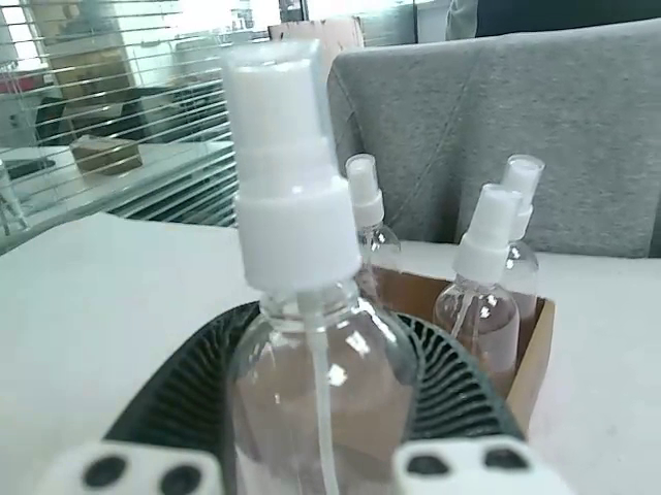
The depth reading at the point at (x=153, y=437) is 8 cm.
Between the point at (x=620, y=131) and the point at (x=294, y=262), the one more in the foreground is the point at (x=294, y=262).
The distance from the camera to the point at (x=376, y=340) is 10 cm.
